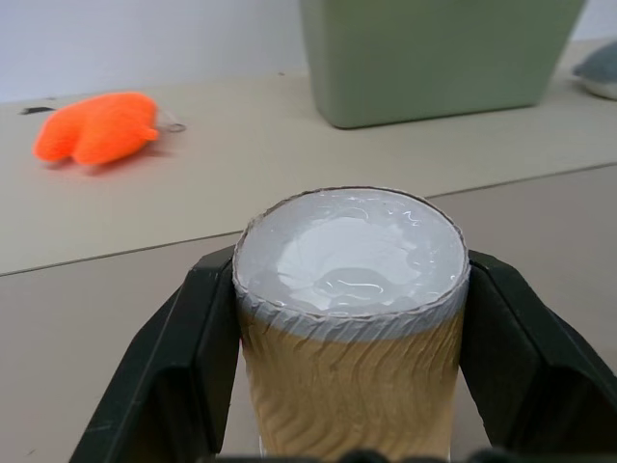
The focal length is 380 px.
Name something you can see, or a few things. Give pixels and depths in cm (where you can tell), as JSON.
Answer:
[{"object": "green bin", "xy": [435, 53]}, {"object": "tan table", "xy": [116, 317]}, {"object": "orange plush toy", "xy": [95, 127], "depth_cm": 31.4}, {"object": "upside-down paper cup", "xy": [353, 327], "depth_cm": 6.5}]

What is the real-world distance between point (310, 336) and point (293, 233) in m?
0.030

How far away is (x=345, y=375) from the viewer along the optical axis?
7.0cm

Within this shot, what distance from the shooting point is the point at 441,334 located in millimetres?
72

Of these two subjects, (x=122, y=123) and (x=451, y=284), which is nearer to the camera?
(x=451, y=284)

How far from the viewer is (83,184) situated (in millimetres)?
306

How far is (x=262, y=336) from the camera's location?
74mm

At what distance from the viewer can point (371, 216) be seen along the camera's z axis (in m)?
0.095

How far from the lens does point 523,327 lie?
0.064 m

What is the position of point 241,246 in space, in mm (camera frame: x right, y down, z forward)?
(-15, 3, 86)

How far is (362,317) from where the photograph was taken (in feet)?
0.214

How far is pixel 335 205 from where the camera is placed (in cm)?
9.9

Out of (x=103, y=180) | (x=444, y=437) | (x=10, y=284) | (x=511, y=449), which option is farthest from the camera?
(x=103, y=180)

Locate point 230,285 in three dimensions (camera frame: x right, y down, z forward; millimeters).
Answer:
(-17, 11, 82)

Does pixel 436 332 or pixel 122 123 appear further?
pixel 122 123
